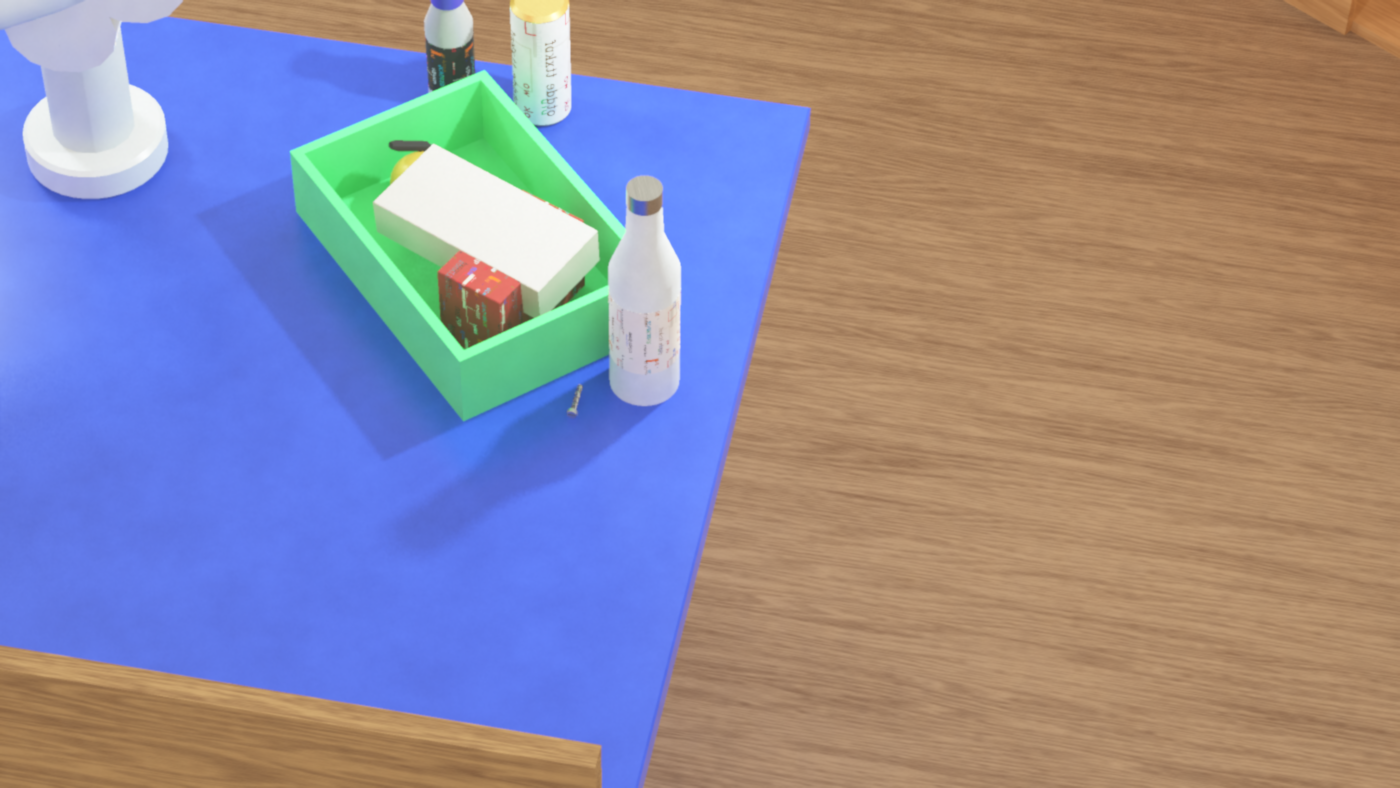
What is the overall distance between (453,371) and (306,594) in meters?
0.235

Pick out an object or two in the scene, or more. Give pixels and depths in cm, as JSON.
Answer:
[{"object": "plug", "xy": [409, 145], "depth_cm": 299.0}, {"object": "can", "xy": [541, 59], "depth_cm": 303.8}]

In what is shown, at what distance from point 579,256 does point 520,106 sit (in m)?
0.266

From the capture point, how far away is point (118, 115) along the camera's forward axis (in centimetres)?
300.8

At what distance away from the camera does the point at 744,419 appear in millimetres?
3745

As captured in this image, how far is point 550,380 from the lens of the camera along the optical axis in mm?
2889

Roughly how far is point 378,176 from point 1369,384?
4.275 ft

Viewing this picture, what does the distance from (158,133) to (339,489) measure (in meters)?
0.439

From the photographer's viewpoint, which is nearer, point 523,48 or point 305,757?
point 305,757

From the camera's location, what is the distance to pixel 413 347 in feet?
9.492

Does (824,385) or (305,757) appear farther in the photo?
(824,385)

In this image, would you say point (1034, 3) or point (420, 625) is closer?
point (420, 625)

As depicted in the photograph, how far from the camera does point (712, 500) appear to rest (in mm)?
2815

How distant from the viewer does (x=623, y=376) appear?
2.853 meters

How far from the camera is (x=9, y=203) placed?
9.934 feet

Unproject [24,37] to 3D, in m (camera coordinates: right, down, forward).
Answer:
(-0.585, -0.309, 2.901)

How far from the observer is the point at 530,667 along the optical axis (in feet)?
8.798

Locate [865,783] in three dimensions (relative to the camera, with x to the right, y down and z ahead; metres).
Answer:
(0.169, 0.397, 3.413)
